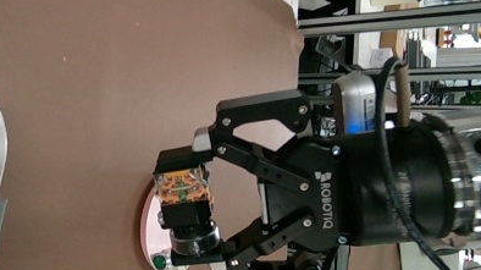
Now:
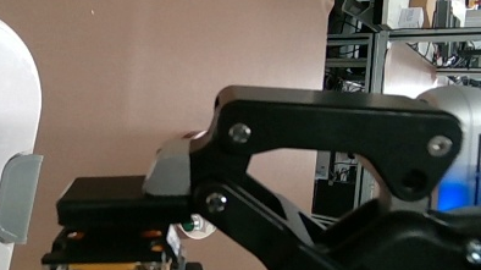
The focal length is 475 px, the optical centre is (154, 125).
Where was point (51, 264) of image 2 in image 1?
moved
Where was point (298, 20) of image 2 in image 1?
[269, 62]
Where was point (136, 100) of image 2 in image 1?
[107, 142]
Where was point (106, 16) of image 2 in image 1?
[78, 63]
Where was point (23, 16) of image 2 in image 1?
out of view
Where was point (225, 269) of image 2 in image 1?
out of view
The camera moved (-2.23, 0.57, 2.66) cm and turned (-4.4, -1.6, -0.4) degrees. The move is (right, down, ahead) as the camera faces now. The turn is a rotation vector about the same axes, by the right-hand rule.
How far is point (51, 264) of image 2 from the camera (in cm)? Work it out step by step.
Match in image 1: it moved, so can't triangulate
Estimated depth ~ 12.7 cm
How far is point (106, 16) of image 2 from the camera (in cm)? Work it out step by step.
Match in image 1: (78, 63)
Lens distortion: small
With the camera's turn undone = (78, 63) rotated by (4.4, 1.6, 0.4) degrees = (91, 25)
Shift in x = 91 - 106 = -15 px
Pixels from centre = 91 - 154 = -63 px
Depth = (focal length * move right - pixels from centre * move ahead) / shift = (475 * (-2.23) - (-63) * 2.66) / (-15) = (-1059.25 - (-167.58)) / (-15) = -891.67 / (-15) = 59.4 cm
